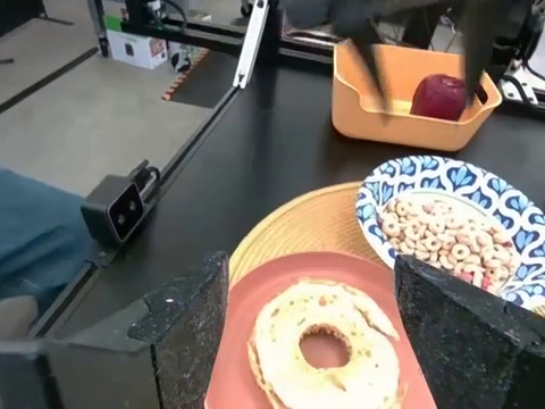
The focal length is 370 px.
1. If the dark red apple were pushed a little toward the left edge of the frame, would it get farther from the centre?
no
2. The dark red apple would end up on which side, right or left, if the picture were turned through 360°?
right
